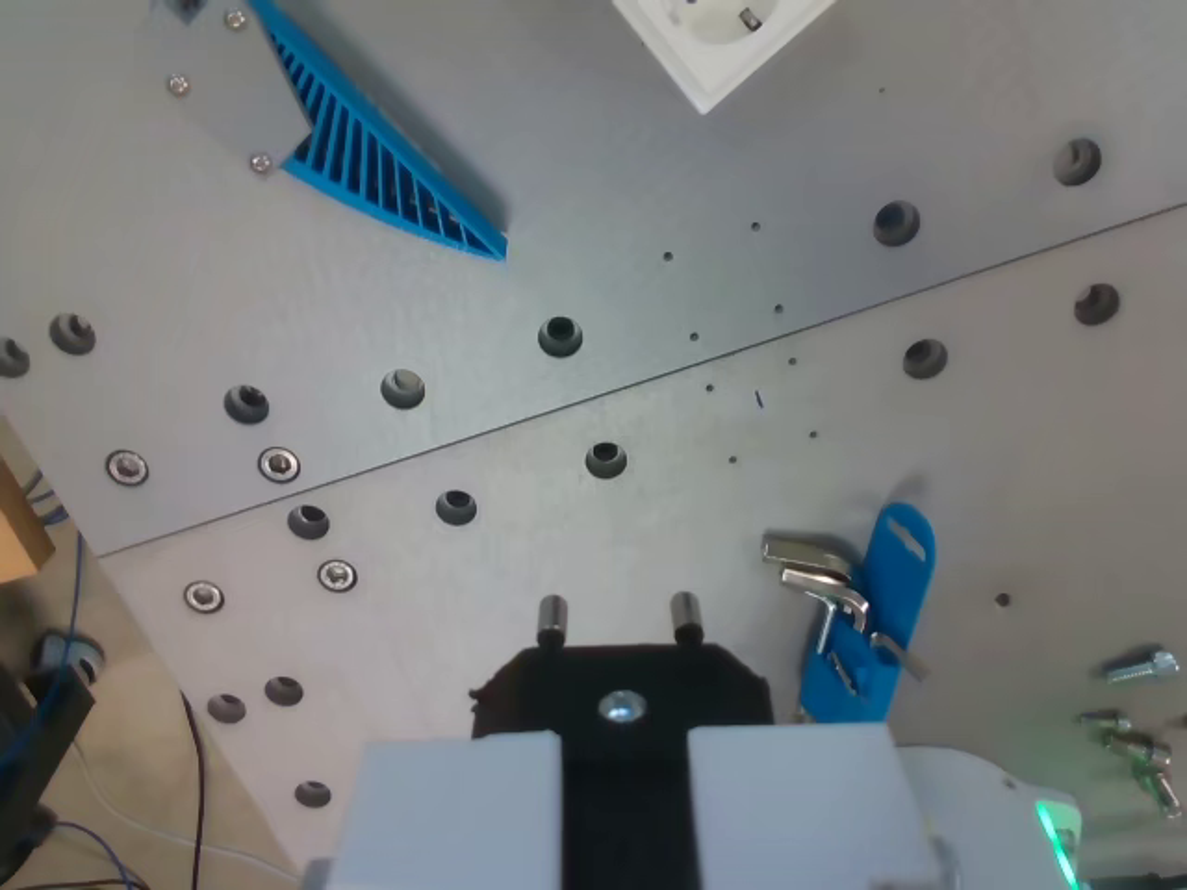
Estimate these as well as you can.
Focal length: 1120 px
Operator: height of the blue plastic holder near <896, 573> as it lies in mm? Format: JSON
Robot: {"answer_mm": 46}
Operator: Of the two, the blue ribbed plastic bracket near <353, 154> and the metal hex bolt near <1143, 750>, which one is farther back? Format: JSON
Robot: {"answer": "metal hex bolt"}
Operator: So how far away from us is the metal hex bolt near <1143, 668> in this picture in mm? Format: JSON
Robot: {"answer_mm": 538}
